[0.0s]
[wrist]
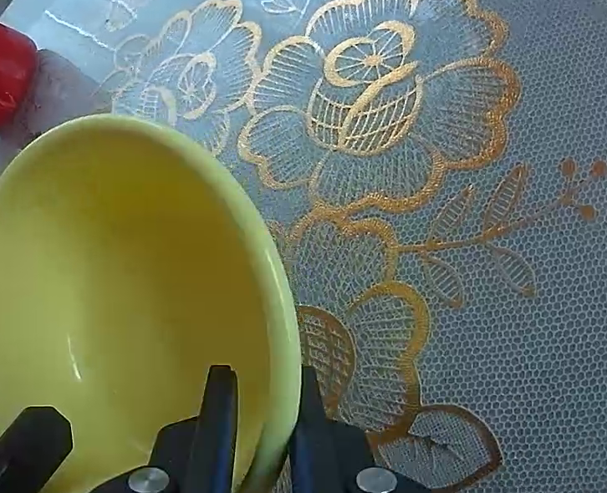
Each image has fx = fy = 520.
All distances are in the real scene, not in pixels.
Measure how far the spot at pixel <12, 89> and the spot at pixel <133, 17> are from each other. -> Close to 5.0 inches.
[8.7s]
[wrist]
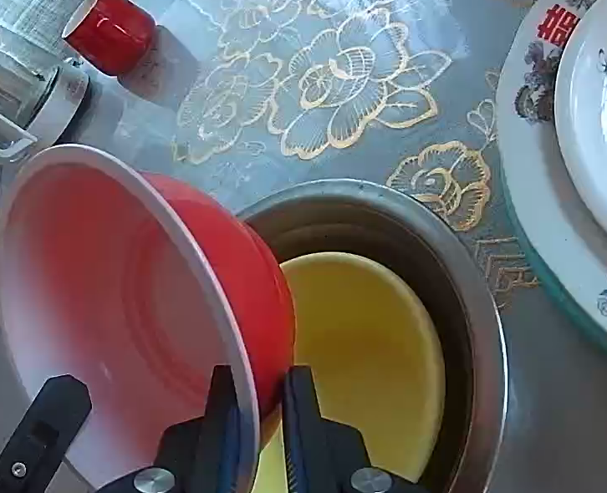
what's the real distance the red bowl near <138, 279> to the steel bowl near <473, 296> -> Approximately 4.3 inches.
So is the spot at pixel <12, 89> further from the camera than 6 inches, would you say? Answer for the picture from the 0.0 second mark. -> yep
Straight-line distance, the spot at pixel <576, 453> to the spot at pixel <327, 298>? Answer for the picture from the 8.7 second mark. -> ~4.3 inches
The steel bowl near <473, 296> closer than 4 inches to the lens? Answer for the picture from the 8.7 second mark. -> nope
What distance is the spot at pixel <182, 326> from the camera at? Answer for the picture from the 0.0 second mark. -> It's about 5.6 inches away.
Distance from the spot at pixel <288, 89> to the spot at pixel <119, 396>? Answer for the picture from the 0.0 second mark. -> Just about 5.4 inches.
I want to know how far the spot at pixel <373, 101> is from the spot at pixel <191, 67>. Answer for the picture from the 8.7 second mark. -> I'd say 9.3 inches.
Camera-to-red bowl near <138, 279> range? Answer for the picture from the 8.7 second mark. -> Around 6.7 inches.
